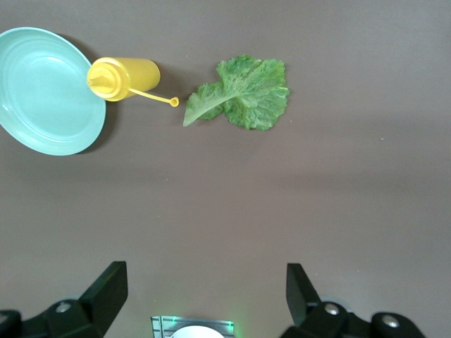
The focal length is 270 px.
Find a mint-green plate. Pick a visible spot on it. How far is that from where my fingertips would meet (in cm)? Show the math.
Where the fingertips would meet: at (209, 269), depth ≈ 16.4 cm
Mint-green plate: at (51, 110), depth ≈ 46.1 cm
Ahead = object depth − fingertip depth = 46.1 − 16.4 = 29.7 cm
Right of the fingertips ≈ -28.9 cm
Down from the fingertips ≈ -16.1 cm
Distance = √(ahead² + right² + down²) = √(29.7² + (-28.9)² + (-16.1)²) = 44.5 cm
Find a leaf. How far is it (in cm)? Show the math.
Pixel: (251, 93)
Edge pixels: (198, 89), (288, 94)
Apparent size = √((288 − 198)² + (94 − 89)²) = 90 px
Real size ≈ 14.1 cm
Depth = focal length × real size ÷ apparent size = 270 × 14.1 ÷ 90 = 42.3 cm
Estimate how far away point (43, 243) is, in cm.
58.3
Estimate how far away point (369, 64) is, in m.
0.411
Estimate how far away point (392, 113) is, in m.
0.437
